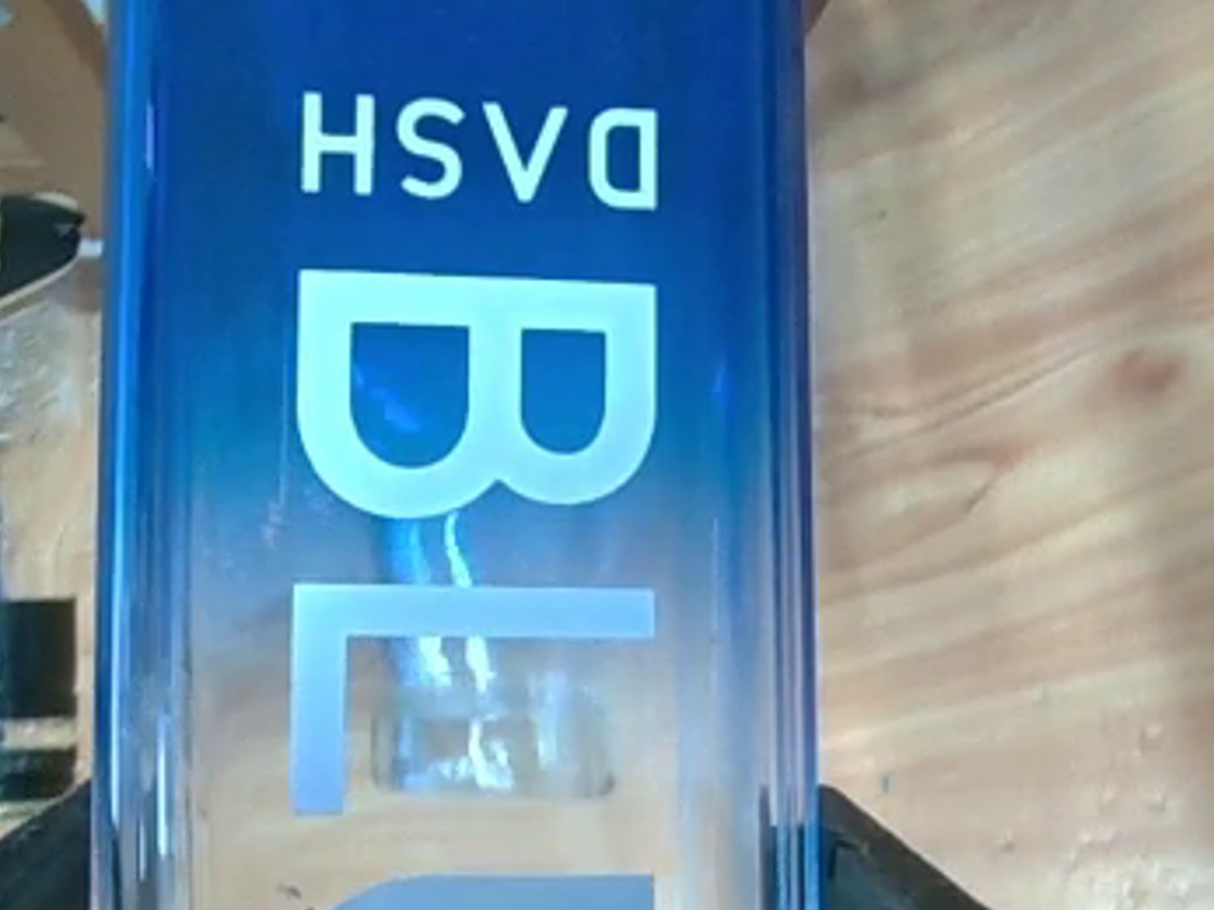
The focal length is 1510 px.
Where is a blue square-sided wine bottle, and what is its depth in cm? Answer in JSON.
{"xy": [449, 684], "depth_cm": 11.5}
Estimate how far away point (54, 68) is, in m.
0.211
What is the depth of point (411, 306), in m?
0.118
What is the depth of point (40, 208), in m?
0.328
